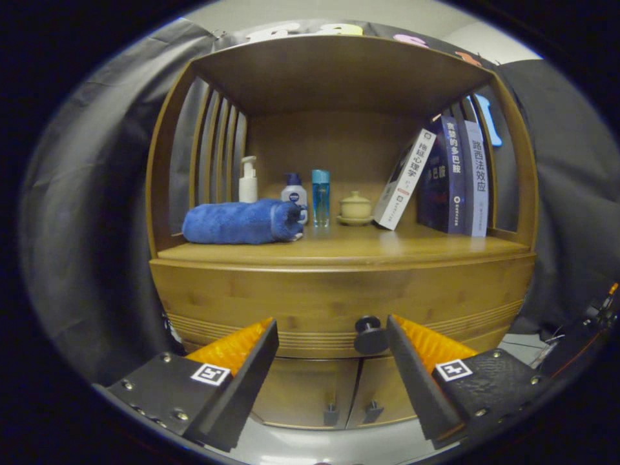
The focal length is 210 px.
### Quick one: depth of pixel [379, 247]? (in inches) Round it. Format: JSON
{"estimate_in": 10}

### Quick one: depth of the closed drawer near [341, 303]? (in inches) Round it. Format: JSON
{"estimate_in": 8}

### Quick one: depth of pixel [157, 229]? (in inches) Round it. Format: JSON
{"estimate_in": 9}

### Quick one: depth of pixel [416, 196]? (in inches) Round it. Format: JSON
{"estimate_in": 20}

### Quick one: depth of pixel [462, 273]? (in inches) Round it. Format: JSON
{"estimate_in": 8}

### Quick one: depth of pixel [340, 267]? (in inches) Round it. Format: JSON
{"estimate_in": 8}

